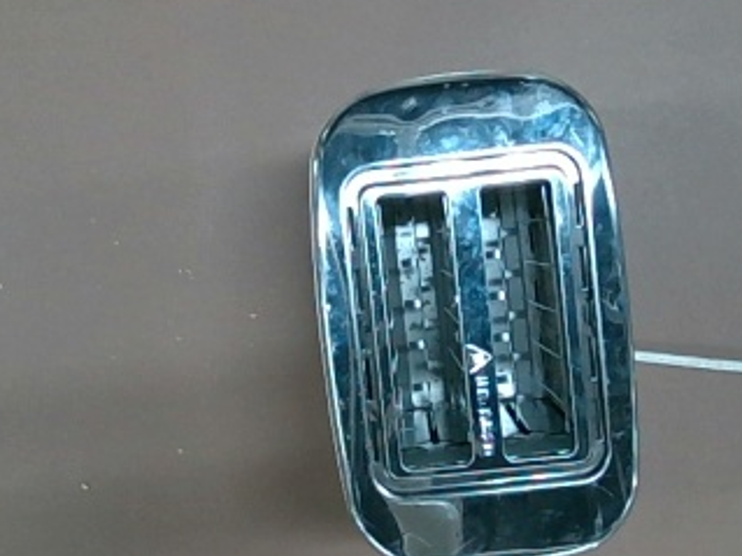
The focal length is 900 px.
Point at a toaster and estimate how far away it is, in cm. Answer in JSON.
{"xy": [477, 315], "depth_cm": 45.0}
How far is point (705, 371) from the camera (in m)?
0.624
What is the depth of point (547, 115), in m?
0.443
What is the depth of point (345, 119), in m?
0.450
